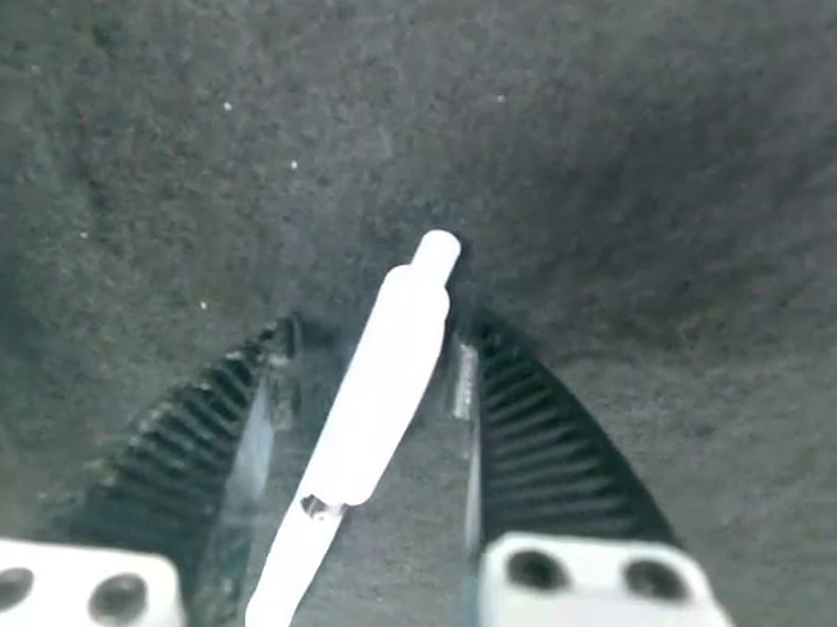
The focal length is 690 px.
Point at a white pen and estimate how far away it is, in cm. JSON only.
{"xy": [399, 336], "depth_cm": 11.7}
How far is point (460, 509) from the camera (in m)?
0.149
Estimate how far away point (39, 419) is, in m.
0.142
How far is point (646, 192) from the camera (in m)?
0.098
